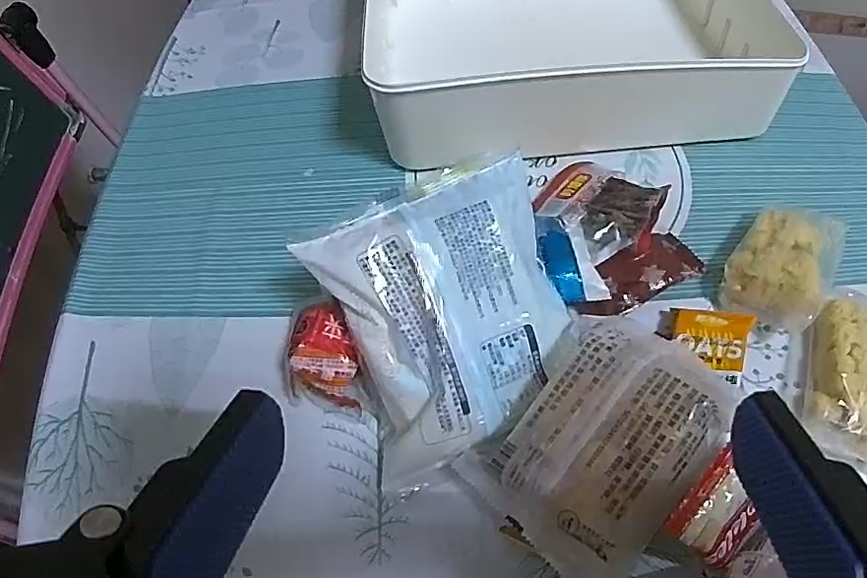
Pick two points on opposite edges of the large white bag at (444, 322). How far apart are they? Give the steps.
Actual span ≈ 10.6 cm
Endpoints: (363, 356), (550, 280)
Apparent span = √((550 - 363)² + (356 - 280)²) = 202 px
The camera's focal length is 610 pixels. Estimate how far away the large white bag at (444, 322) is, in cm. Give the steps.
Distance from the camera = focal length · actual span / apparent span = 610 · 10.6 / 202 = 32.0 cm
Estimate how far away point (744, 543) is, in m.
0.256
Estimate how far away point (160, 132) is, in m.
0.462
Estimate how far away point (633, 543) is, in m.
0.230
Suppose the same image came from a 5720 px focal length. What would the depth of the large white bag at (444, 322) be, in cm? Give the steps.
Distance from the camera = focal length · actual span / apparent span = 5720 · 10.6 / 202 = 300.2 cm
